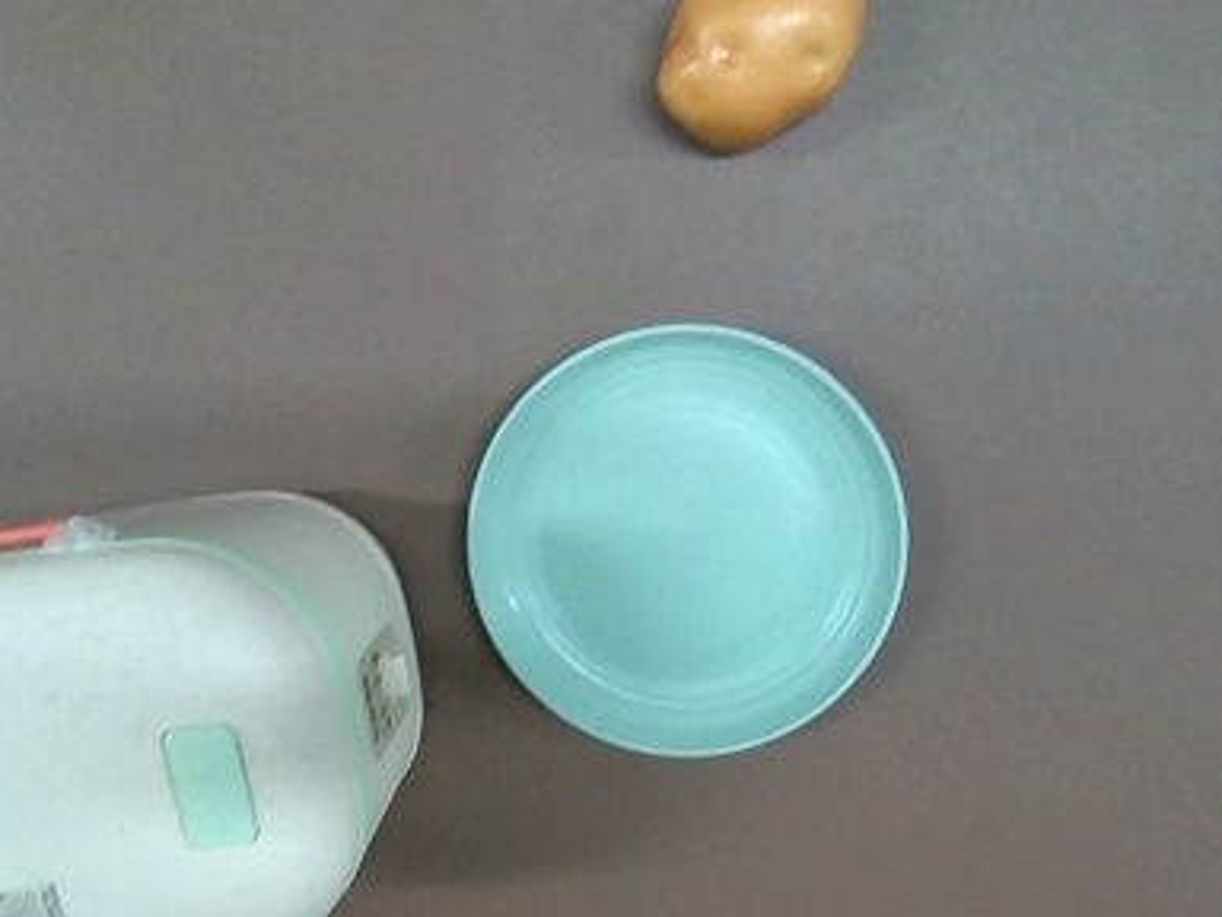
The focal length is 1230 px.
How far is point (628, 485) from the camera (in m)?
0.569
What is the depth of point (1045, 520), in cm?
57.3
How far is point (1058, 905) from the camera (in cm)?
62.7
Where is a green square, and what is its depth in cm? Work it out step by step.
Pixel: (214, 784)
Edges: (196, 725), (225, 849)
Apparent span = √((225 - 196)² + (849 - 725)²) = 127 px
Actual span ≈ 4.5 cm
Depth = focal length × actual span / apparent span = 1230 × 4.5 / 127 = 43.6 cm
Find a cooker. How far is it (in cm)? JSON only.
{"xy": [119, 740], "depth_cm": 41.5}
